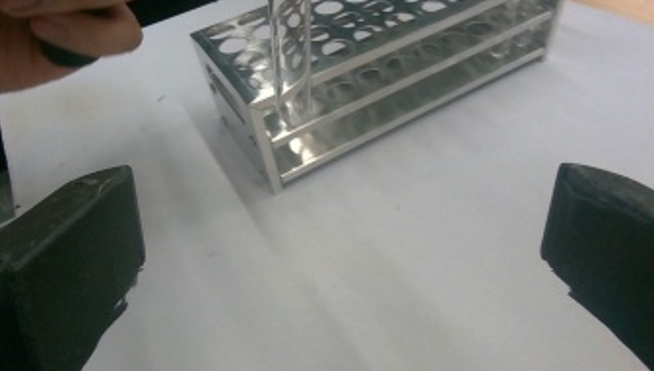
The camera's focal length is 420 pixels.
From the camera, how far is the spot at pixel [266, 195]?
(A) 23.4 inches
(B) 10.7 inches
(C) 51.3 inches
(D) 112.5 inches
(B)

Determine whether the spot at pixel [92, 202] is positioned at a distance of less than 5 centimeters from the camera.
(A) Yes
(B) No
(B)

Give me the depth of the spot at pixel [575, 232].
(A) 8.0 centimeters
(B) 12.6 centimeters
(A)

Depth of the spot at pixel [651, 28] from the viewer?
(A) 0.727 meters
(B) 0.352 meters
(B)

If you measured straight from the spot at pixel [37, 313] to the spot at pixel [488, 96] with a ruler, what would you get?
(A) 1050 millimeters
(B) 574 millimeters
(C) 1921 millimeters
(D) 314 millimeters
(D)

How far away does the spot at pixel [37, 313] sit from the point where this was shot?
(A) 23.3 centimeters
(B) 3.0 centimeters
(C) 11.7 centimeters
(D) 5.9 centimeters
(D)

